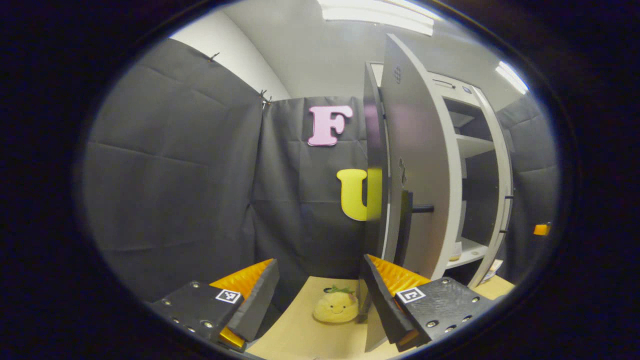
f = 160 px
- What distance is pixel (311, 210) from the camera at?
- about 958 millimetres
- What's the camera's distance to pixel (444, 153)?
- about 127 millimetres
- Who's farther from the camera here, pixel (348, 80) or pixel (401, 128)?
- pixel (348, 80)
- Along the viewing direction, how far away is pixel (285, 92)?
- about 2360 millimetres
